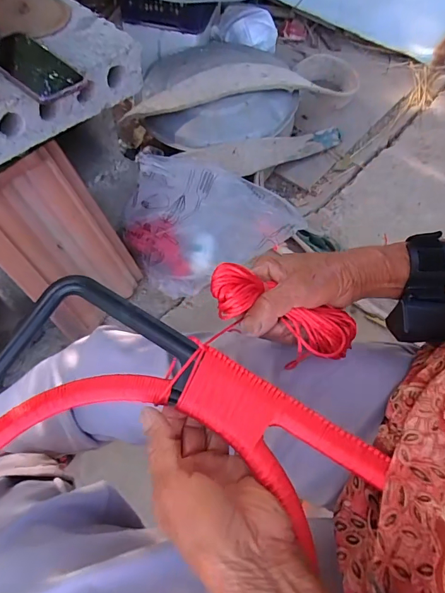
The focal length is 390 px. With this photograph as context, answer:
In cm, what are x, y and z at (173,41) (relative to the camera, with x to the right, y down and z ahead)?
(-16.0, -85.7, 126.3)

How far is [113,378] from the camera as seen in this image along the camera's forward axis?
30.3 centimetres

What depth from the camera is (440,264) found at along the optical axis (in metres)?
0.33

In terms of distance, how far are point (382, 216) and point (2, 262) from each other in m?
0.92

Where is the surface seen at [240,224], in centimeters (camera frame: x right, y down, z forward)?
(4.2, -16.6, 85.6)

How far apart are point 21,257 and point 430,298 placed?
0.64 m

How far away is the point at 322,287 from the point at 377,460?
0.14 metres

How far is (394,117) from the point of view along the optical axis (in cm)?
129.4

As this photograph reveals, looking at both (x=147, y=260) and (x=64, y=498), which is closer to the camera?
(x=64, y=498)

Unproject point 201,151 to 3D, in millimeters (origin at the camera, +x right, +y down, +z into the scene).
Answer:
(-52, -389, 1009)

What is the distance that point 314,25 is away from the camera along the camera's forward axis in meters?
1.63

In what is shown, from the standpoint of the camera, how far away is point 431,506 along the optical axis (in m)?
0.24

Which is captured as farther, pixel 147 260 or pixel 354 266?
pixel 147 260

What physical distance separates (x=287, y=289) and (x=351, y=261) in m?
0.07

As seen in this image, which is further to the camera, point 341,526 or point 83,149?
point 83,149

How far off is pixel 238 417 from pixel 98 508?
17.4cm

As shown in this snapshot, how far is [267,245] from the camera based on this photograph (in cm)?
86.6

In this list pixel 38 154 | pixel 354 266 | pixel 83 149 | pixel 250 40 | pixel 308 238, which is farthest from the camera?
pixel 250 40

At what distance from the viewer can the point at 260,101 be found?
104.7cm

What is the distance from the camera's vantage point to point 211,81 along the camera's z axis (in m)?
1.03

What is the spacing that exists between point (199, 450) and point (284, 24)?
75.44 inches

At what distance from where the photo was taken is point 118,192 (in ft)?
2.86

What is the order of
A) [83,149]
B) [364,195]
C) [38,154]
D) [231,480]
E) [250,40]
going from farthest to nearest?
[250,40], [364,195], [83,149], [38,154], [231,480]
